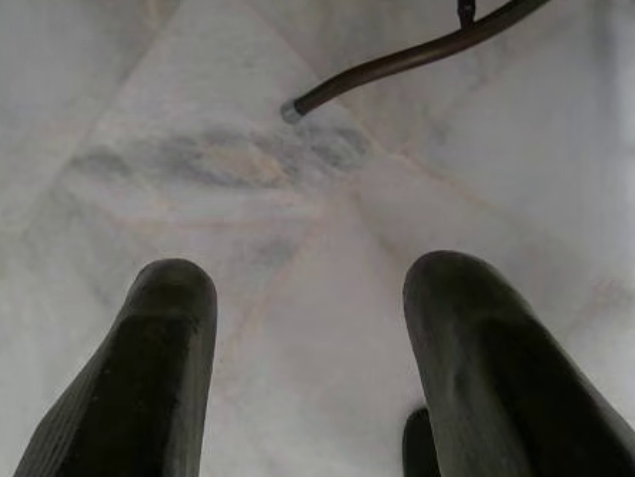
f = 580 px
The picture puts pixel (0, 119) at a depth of 76.9cm.
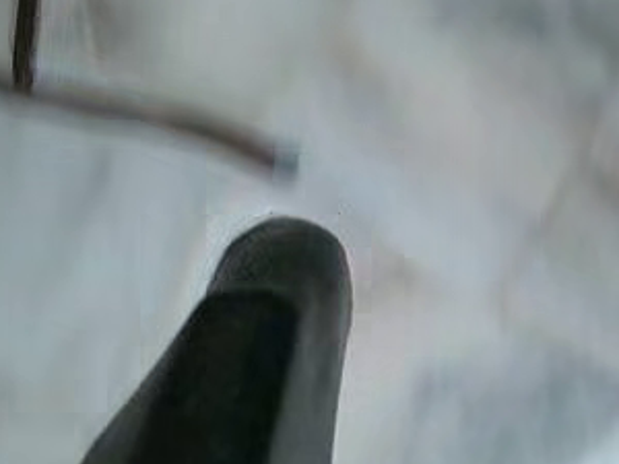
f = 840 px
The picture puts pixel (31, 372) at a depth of 75.1cm.
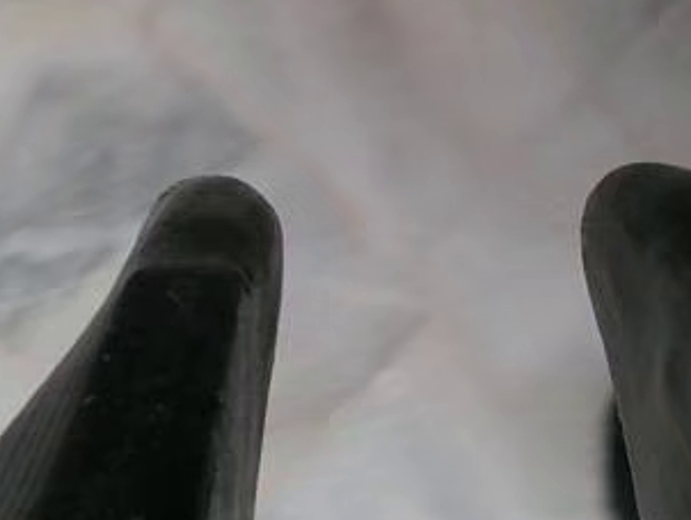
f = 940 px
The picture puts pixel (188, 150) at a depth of 67.2cm.
